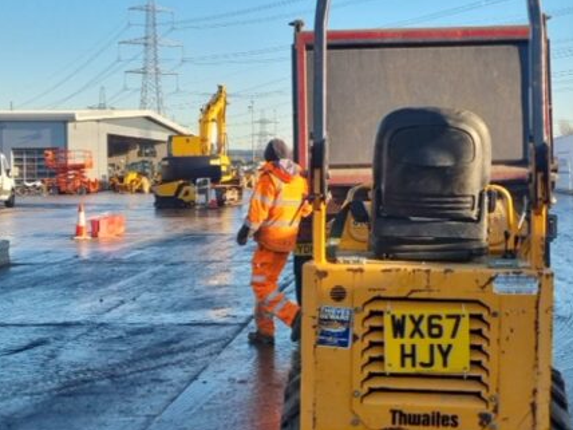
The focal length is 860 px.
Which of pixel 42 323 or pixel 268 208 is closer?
pixel 268 208

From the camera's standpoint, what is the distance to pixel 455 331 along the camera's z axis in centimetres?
331

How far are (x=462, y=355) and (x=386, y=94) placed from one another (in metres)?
3.58

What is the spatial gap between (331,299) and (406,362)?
0.39 metres

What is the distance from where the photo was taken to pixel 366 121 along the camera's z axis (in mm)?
6634

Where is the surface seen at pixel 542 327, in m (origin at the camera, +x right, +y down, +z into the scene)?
(0.99, 0.43, 3.25)

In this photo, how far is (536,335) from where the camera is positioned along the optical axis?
10.7 ft

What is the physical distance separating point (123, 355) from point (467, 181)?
4.79m

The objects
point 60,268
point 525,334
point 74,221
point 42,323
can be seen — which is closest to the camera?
point 525,334

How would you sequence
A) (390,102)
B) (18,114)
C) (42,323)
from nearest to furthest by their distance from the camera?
(390,102), (42,323), (18,114)

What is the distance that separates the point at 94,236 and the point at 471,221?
16.5 m

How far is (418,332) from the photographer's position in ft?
11.0

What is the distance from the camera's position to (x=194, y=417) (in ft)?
18.7

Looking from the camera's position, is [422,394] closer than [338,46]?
Yes

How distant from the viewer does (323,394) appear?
3.40 metres

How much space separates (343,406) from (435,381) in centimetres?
38

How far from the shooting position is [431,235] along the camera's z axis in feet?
11.6

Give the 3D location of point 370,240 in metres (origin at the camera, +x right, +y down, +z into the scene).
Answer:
(0.38, 0.12, 3.88)

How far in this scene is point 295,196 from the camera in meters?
7.26

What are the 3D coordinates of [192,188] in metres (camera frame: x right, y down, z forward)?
(-3.43, -0.98, 31.43)

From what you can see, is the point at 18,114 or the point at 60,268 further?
the point at 18,114

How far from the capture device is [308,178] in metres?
3.65

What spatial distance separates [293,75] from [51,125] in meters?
53.5
